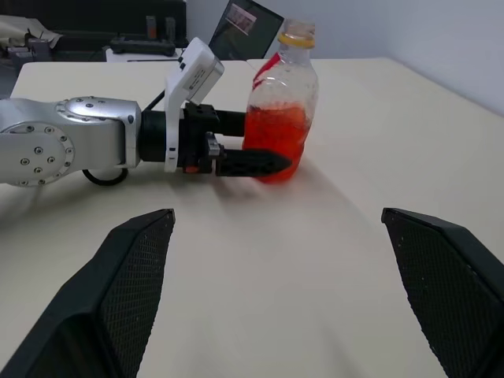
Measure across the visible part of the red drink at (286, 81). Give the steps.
Physical size: about 16.6 cm
Opposite edges: (263, 182), (300, 22)
Size in the image = sqrt((300 - 263)^2 + (182 - 22)^2) = 164 px
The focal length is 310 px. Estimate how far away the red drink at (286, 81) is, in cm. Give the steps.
Distance from the camera = focal length * physical size / size in the image = 310 * 16.6 / 164 = 31.4 cm
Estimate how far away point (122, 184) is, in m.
0.329
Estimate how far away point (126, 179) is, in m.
0.337
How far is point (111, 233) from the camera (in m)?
0.075
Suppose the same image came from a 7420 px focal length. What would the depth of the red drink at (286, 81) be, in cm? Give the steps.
Distance from the camera = focal length * physical size / size in the image = 7420 * 16.6 / 164 = 751.0 cm
